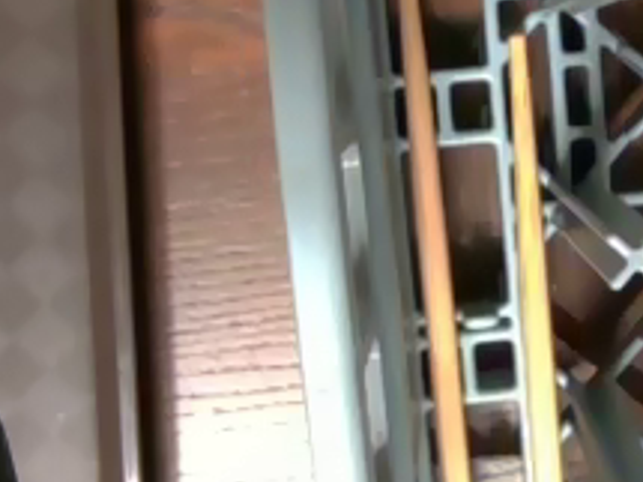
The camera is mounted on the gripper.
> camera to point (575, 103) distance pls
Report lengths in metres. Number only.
0.239
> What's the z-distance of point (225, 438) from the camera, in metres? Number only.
0.279
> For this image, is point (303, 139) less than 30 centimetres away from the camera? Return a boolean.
True
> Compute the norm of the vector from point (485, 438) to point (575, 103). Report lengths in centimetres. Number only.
9.5
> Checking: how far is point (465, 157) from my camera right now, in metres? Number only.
0.253
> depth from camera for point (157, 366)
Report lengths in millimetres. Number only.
277
